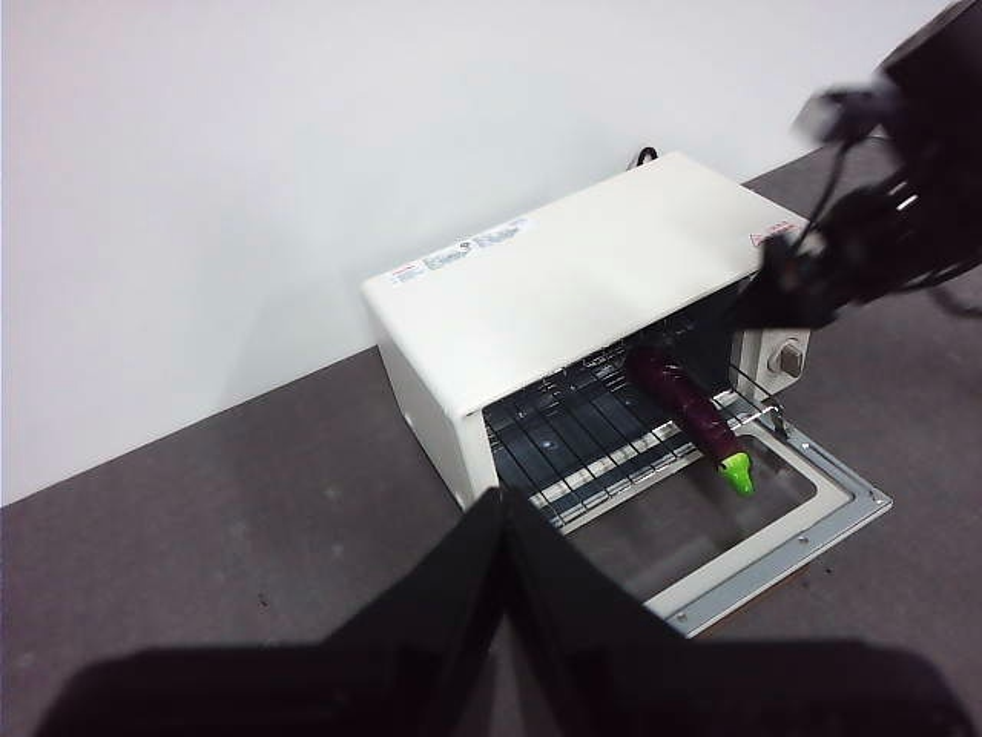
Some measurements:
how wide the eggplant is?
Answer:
3.3 cm
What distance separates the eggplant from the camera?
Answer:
64.3 cm
